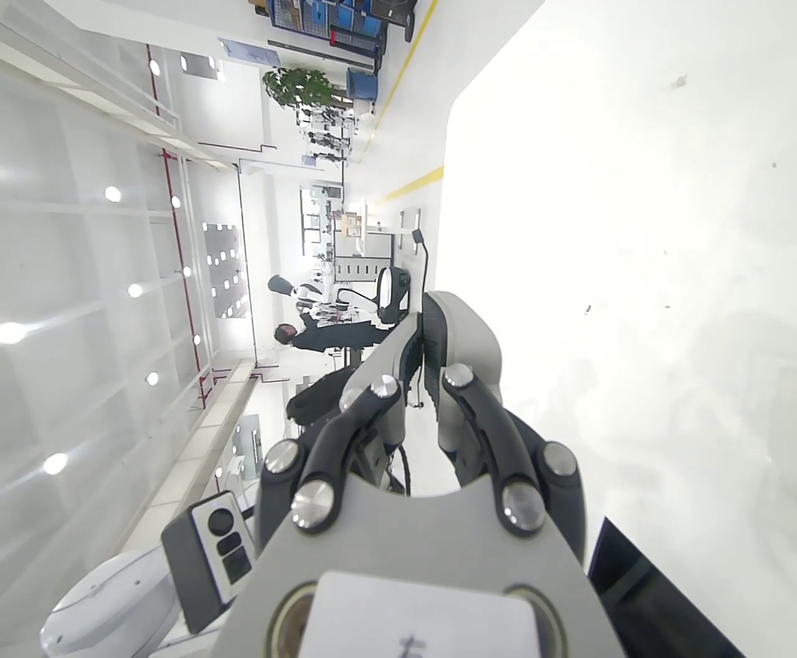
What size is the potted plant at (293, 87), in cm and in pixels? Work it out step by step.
Real size: about 104.4 cm
Edge pixels: (265, 87), (335, 89)
Size in the image = sqrt((335 - 265)^2 + (89 - 87)^2) = 70 px
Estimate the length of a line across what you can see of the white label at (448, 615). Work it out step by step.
Real size: about 3.5 cm
Edge pixels: (310, 615), (533, 615)
Size in the image = 533 - 310 = 223 px
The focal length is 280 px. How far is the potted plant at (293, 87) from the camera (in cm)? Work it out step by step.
Distance = focal length * real size / size in the image = 280 * 104.4 / 70 = 417.6 cm
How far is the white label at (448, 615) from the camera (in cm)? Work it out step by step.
Distance = focal length * real size / size in the image = 280 * 3.5 / 223 = 4.4 cm
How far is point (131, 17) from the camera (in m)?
3.28
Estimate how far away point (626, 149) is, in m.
0.27
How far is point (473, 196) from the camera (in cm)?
54.3
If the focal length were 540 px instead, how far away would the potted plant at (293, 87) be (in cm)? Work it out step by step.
Distance = focal length * real size / size in the image = 540 * 104.4 / 70 = 805.4 cm
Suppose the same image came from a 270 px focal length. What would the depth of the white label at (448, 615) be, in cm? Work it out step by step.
Distance = focal length * real size / size in the image = 270 * 3.5 / 223 = 4.2 cm
